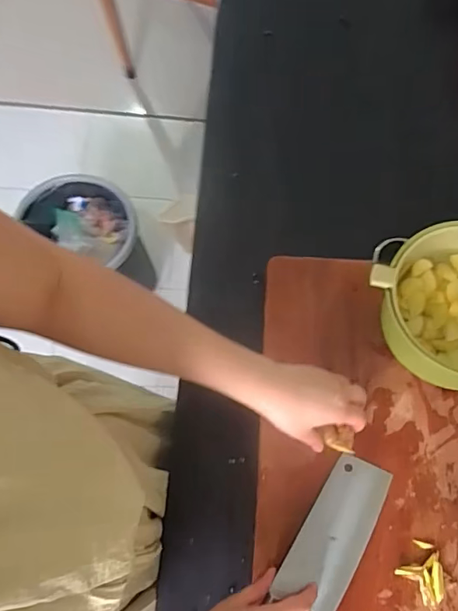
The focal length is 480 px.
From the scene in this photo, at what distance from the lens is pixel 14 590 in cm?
24.7

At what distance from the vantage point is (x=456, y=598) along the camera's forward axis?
0.432 meters

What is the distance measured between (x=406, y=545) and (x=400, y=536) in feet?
0.035

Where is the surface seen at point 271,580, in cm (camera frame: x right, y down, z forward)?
(4.8, 28.9, 45.8)

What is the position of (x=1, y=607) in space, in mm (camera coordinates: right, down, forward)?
(-105, 150, 244)

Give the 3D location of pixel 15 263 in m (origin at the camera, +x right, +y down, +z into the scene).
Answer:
(-0.119, -0.018, 0.334)

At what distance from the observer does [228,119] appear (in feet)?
3.491

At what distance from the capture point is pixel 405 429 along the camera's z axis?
513mm

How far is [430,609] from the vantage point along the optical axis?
1.410ft

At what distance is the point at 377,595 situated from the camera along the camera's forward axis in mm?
449

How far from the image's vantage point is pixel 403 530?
1.543ft

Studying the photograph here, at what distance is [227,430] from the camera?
1.869 ft

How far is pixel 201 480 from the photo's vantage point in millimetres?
560
